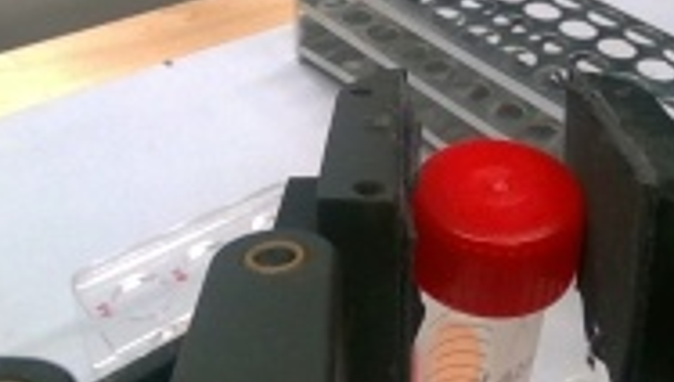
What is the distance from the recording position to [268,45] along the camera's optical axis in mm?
500

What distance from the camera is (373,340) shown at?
0.082 m

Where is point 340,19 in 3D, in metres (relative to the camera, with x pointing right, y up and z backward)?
(0.003, 0.097, -0.436)

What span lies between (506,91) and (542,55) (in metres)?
0.024

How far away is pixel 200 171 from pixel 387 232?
0.332 metres

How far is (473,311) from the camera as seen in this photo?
9.5 centimetres

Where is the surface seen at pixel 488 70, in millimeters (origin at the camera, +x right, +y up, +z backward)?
(69, 55, -348)

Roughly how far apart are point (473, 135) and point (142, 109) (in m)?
0.186

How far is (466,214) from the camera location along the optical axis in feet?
0.316

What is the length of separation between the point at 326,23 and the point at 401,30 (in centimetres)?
5.1

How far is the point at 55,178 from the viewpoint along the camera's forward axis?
1.301 feet

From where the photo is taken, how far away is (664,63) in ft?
1.155

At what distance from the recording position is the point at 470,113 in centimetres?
37.2

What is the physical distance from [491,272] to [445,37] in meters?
0.288

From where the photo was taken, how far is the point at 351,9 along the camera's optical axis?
432 mm

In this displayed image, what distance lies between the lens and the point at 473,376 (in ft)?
0.324

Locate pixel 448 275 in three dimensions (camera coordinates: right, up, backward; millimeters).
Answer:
(14, -10, -95)
